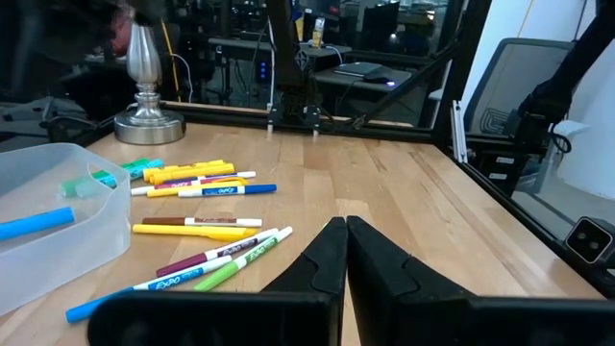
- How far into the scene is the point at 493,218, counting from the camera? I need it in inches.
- 18.7 in.
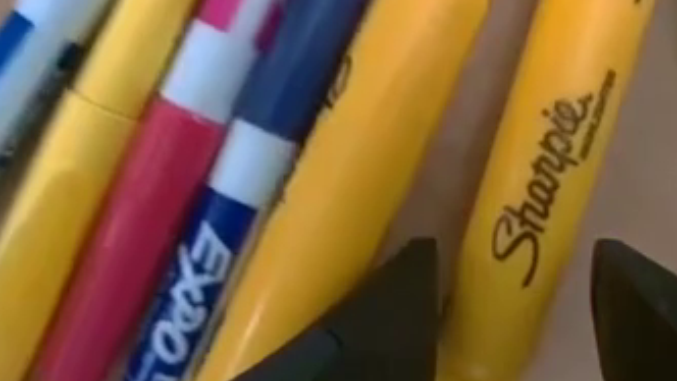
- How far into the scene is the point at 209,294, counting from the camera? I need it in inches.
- 4.2 in.
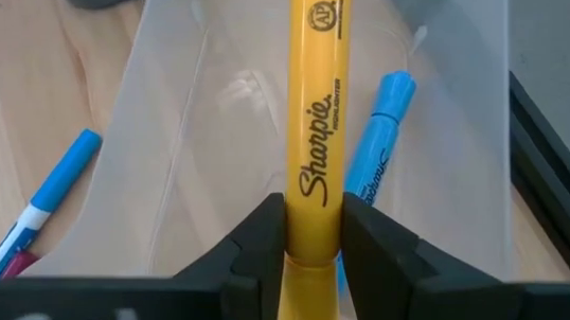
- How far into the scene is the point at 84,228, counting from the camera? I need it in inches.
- 7.1 in.
